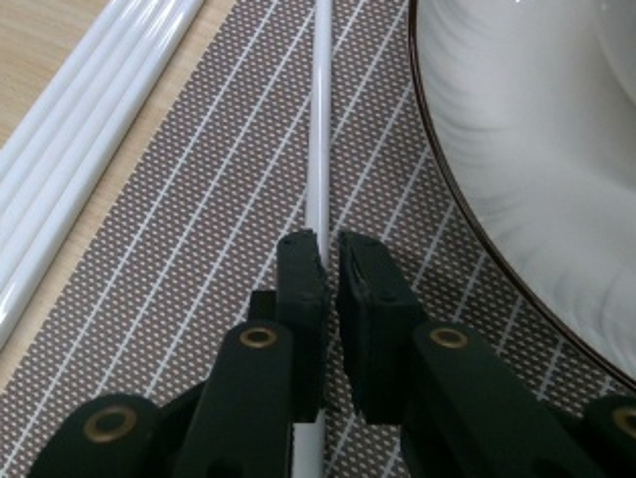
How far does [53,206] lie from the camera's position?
12.5 cm

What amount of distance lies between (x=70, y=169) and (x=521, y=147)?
0.127 meters

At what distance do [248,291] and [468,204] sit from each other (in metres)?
0.061

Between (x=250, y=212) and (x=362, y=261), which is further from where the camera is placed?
(x=250, y=212)

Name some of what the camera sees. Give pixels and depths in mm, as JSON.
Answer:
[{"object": "striped placemat", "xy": [194, 269], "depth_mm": 122}]

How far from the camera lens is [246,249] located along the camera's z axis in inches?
4.84

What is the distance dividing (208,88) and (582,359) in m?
0.127

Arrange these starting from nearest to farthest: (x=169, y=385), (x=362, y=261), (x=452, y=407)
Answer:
(x=452, y=407), (x=362, y=261), (x=169, y=385)

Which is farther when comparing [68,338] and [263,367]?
[68,338]

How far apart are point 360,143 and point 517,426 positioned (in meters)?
0.091

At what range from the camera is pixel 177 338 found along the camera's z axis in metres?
0.118

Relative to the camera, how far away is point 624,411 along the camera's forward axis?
0.060 m

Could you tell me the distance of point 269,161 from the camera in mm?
128

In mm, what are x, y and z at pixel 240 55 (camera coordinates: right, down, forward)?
(-24, -58, 137)

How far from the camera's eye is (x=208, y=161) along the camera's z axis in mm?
129

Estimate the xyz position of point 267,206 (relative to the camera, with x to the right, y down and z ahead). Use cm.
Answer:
(-1.5, -0.9, 12.5)

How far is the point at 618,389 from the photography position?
0.356ft

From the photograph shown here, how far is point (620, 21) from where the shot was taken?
126 millimetres
